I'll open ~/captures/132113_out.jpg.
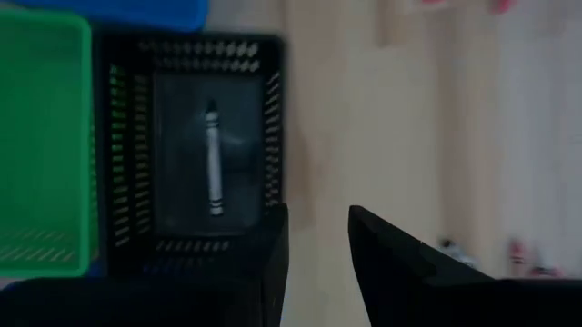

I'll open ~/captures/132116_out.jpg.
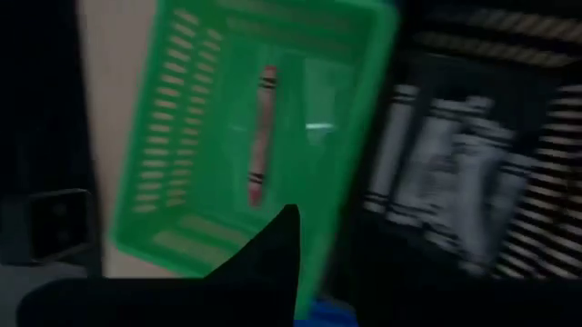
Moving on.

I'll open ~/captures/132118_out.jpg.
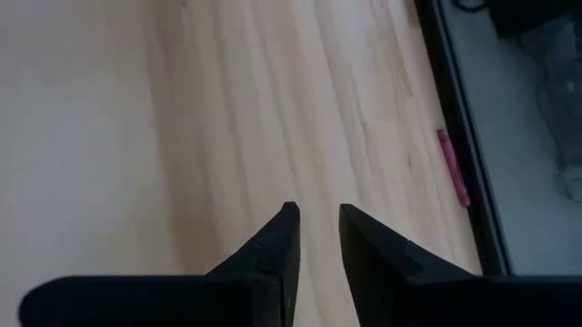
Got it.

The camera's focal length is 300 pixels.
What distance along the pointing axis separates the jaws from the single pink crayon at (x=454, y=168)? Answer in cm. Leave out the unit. 18.2
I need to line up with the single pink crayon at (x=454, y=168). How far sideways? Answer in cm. right: 15.2
